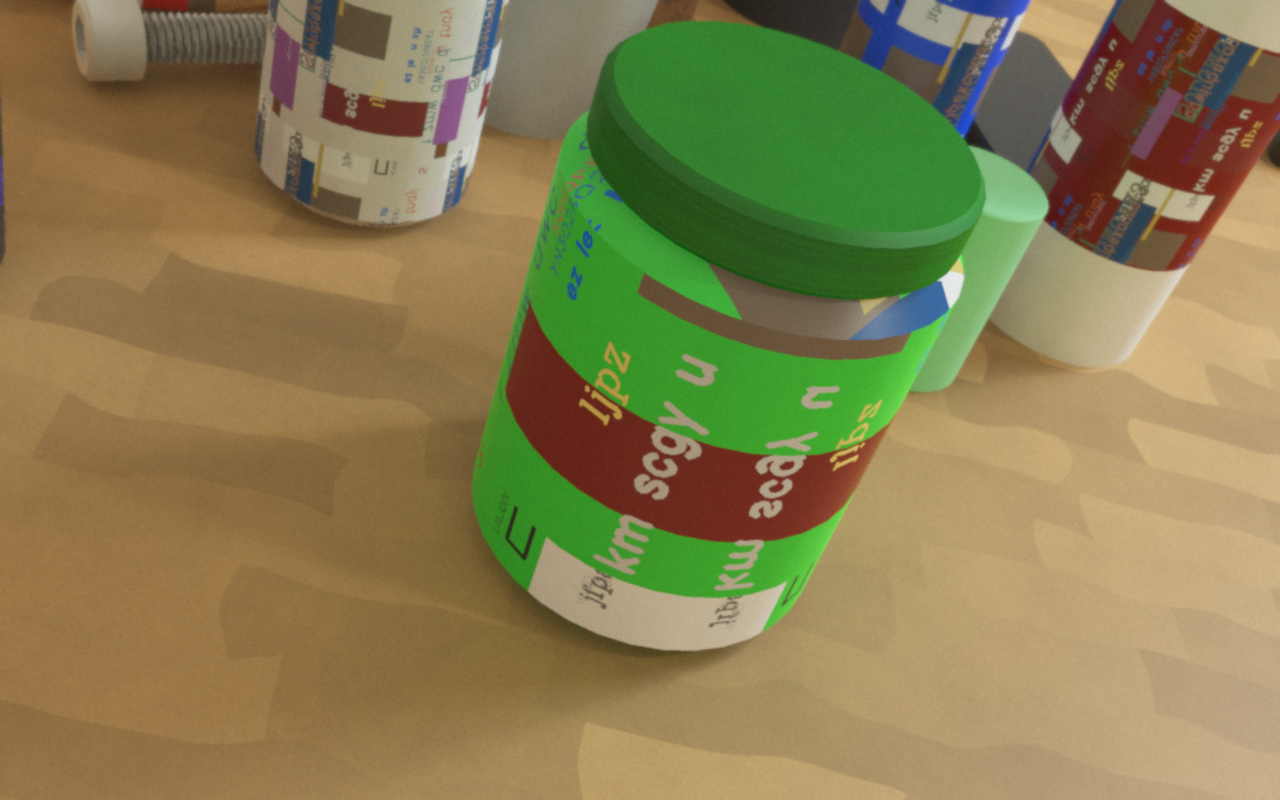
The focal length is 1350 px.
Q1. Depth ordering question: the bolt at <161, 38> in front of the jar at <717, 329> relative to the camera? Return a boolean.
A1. false

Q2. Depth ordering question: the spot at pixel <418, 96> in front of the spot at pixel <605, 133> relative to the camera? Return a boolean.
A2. false

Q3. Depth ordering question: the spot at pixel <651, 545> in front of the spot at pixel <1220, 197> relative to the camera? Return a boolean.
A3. true

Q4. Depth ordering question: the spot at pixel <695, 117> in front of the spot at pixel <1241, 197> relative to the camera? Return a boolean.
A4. true

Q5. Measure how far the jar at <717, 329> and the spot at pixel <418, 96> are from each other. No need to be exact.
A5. 0.16 metres

